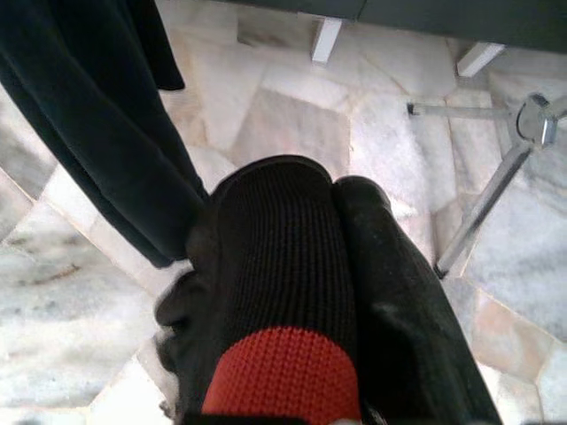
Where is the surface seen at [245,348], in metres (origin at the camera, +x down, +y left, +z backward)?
(0.026, 0.007, -0.067)

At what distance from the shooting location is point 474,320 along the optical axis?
0.78 meters

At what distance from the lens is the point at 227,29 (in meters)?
0.86

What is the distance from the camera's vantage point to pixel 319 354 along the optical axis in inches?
2.47

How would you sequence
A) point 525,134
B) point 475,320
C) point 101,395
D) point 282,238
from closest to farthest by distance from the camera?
1. point 282,238
2. point 525,134
3. point 101,395
4. point 475,320

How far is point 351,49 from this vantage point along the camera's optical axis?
90.2cm

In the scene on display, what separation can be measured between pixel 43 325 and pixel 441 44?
1.11 m

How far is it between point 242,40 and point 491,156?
2.214 ft

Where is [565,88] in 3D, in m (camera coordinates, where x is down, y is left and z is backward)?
(-0.315, -0.761, -0.962)

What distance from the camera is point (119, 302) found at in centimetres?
67.9

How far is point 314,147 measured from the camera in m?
0.83

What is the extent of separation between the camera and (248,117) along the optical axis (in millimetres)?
825

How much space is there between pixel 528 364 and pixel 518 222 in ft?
1.04

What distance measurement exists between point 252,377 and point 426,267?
0.04m

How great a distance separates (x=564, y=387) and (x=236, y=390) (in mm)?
1009

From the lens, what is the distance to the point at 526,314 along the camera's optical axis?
31.52 inches

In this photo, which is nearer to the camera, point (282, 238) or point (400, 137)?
point (282, 238)

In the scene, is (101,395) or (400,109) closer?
(101,395)

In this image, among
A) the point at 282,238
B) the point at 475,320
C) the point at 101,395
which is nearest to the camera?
the point at 282,238

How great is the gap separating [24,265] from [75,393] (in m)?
0.25

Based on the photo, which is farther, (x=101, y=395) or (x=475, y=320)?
(x=475, y=320)

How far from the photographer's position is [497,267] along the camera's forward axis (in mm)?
818

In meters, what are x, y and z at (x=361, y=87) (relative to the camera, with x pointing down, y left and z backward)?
(-0.294, -0.193, -0.883)
